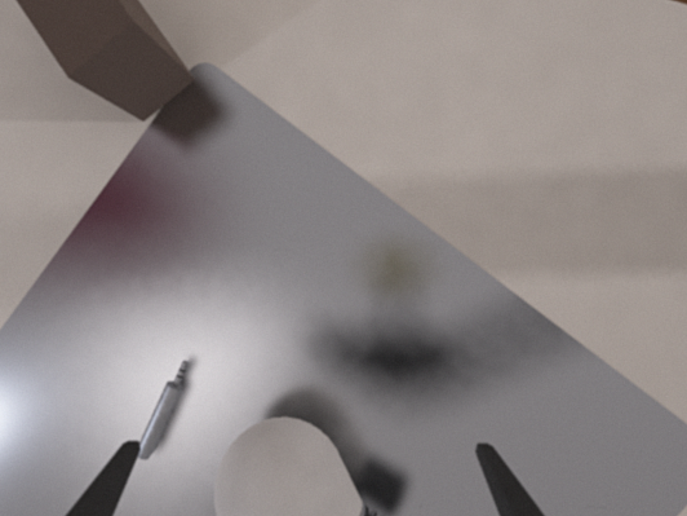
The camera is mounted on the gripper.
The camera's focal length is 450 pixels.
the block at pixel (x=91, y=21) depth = 18.1 centimetres
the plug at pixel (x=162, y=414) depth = 22.6 centimetres
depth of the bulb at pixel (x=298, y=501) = 17.3 centimetres
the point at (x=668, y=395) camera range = 21.0 centimetres
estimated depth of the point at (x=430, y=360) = 22.1 centimetres
